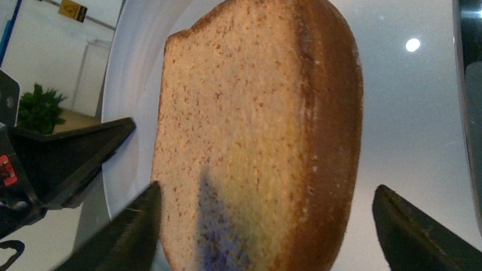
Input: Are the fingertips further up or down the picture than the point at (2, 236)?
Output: up
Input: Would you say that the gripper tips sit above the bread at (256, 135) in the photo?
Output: no
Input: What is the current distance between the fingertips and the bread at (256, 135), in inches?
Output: 0.8
